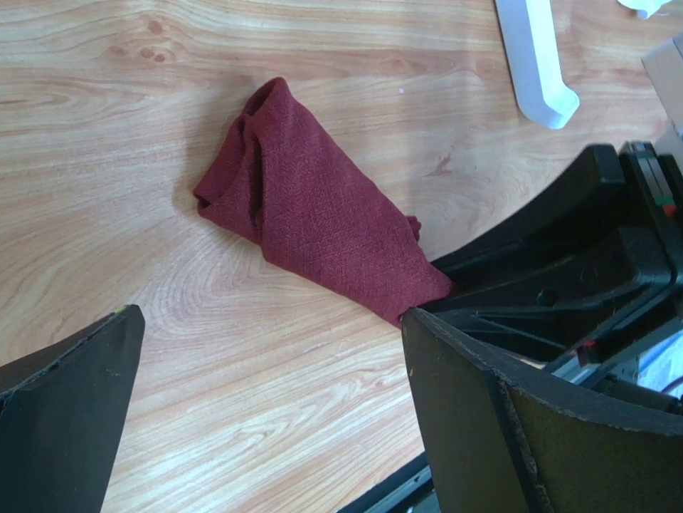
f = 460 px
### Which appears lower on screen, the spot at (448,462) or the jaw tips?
the spot at (448,462)

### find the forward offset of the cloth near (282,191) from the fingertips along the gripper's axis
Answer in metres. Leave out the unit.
0.070

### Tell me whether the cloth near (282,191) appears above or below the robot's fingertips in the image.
above

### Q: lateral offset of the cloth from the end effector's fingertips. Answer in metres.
0.004 to the right

